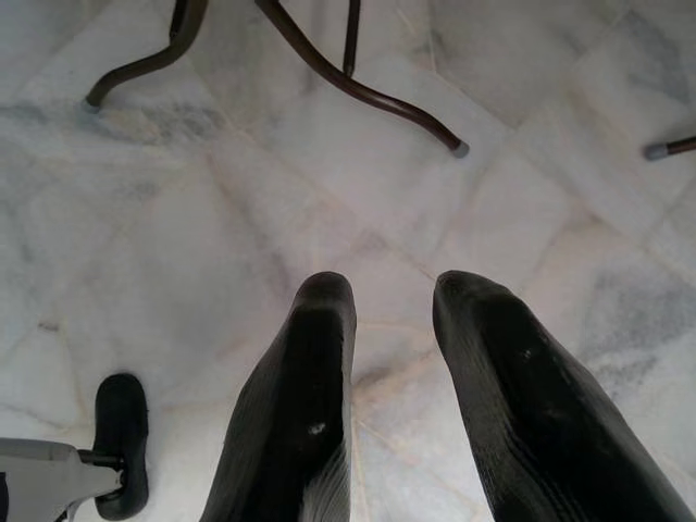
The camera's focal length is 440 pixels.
Q1. How far away from the viewer does the spot at x=510, y=248 sit in mm?
A1. Roughly 719 mm

Q2. Looking at this photo, what's the depth of the spot at x=467, y=123 in mm?
A2. Roughly 769 mm

Q3. what depth is the spot at x=496, y=65 at
[mm]
A3. Roughly 817 mm

Q4. The spot at x=216, y=110 — depth in mm?
A4. Roughly 762 mm

Q5. Check: the spot at x=411, y=239 nearer than 300 mm to camera?
A5. No

